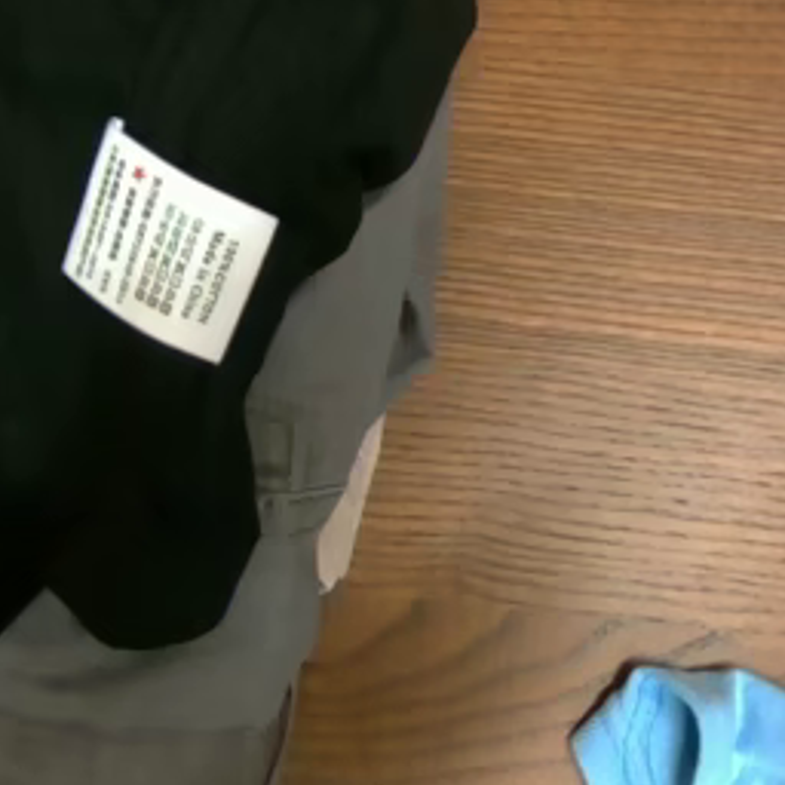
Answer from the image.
Q: If the left and right halves of the photo were swapped, would the small white tag at pixel column 173, row 240 end up in the left half?
A: no
Q: Suppose a robot drags the small white tag at pixel column 173, row 240 a little to the right. Relative to the image, is that away from the centre or toward the centre?
A: toward the centre
